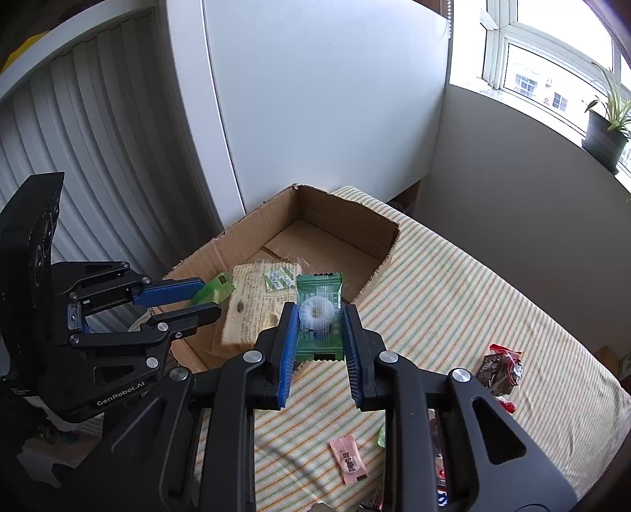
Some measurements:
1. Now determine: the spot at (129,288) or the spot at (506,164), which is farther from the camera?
That would be the spot at (506,164).
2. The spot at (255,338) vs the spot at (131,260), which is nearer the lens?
The spot at (255,338), by the look of it.
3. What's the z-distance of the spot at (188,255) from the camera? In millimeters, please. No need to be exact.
437 millimetres or so.
